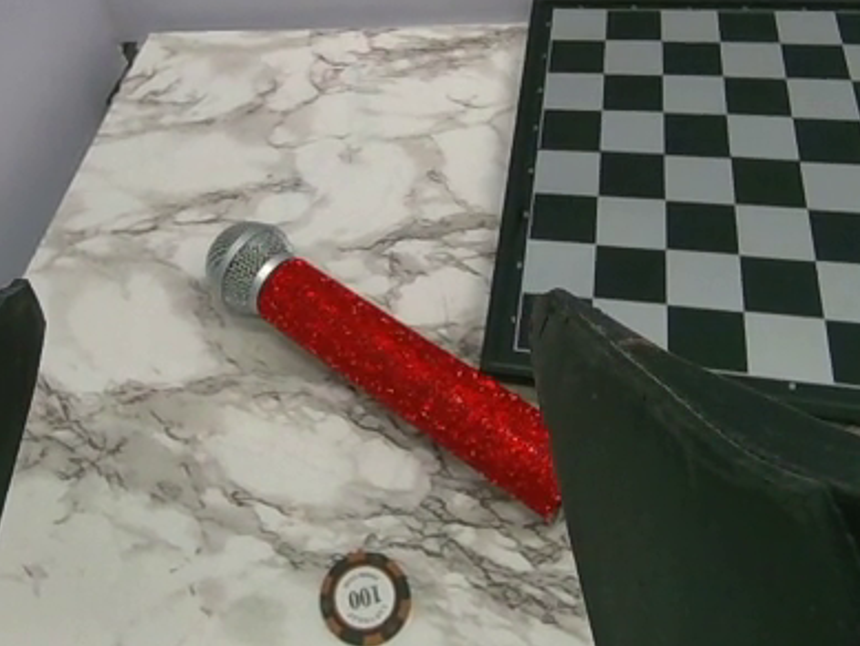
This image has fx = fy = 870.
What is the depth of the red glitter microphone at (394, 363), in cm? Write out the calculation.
Physical size ≈ 3.9 cm
Edges: (371, 399), (415, 332)
Size in pixels = √((415 − 371)² + (399 − 332)²) = 80 px
Distance = focal length × physical size / size in pixels = 870 × 3.9 / 80 = 42.4 cm
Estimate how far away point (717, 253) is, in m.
0.446
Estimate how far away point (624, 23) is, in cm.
58.7
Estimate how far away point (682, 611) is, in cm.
8.9
